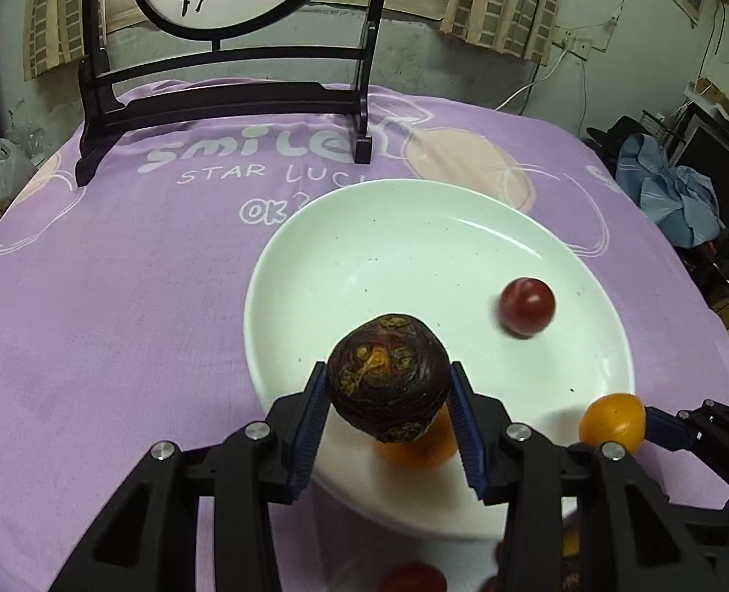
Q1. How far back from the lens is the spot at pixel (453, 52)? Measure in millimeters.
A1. 770 mm from the camera.

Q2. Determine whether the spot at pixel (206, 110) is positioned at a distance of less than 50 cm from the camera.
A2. yes

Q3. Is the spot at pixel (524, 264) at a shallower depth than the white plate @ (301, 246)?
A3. no

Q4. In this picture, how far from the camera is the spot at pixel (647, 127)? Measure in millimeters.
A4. It's roughly 826 mm from the lens.

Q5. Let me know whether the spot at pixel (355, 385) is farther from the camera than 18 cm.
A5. no

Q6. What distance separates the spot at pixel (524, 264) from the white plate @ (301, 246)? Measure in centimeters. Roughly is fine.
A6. approx 18 cm

